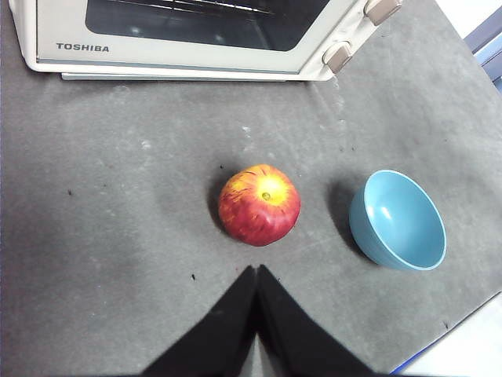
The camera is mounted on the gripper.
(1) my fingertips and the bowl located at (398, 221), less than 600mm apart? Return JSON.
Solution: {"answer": true}
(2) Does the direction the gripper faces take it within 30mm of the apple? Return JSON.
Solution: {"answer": false}
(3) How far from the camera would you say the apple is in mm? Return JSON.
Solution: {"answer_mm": 308}
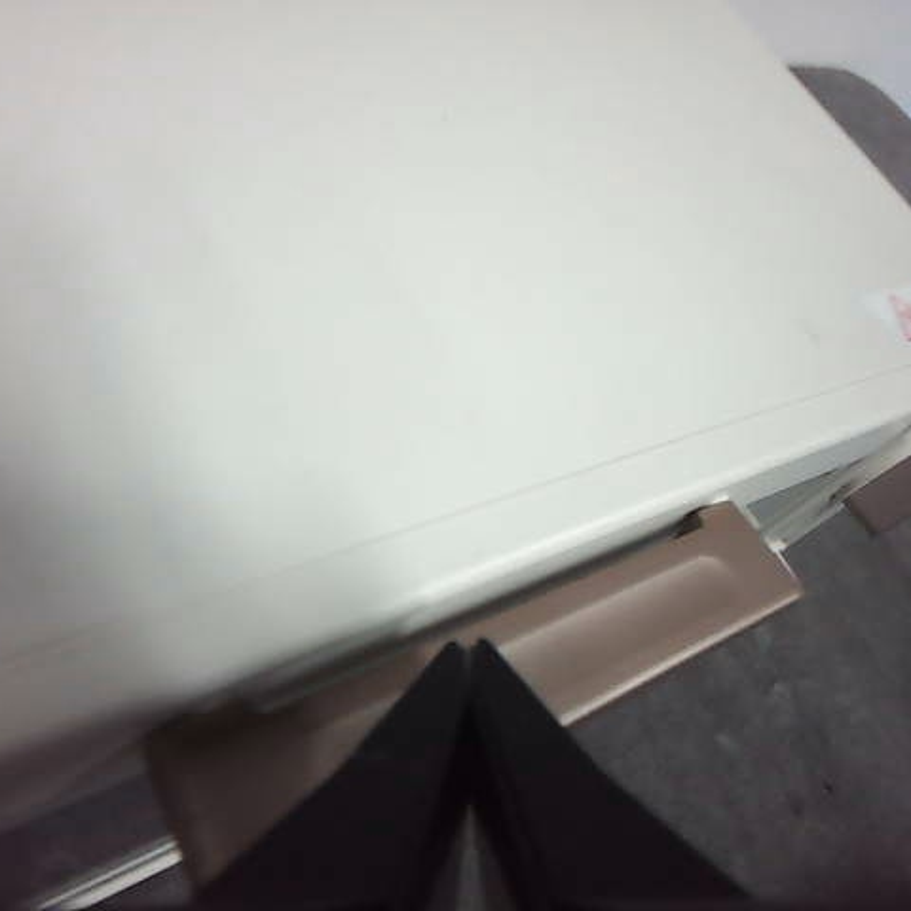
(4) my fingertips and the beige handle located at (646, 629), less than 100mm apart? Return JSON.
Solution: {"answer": true}
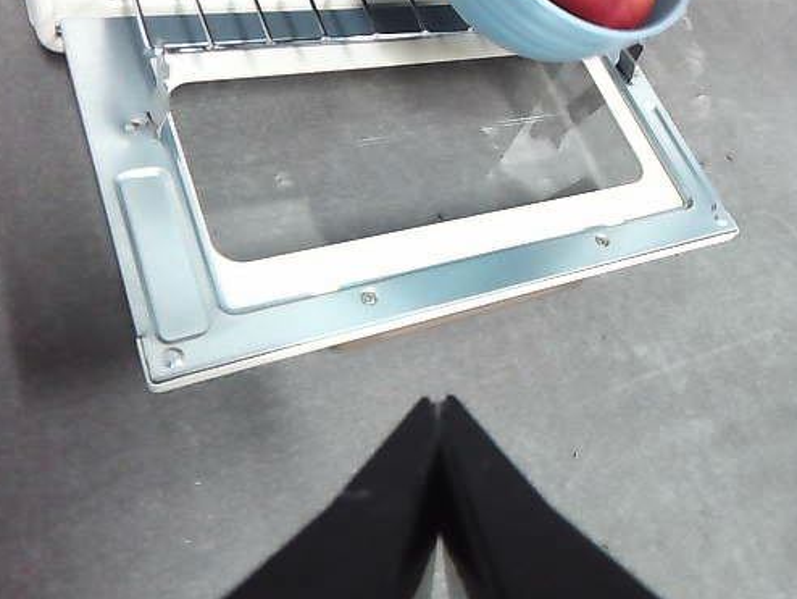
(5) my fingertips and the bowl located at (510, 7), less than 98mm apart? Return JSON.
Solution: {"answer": false}
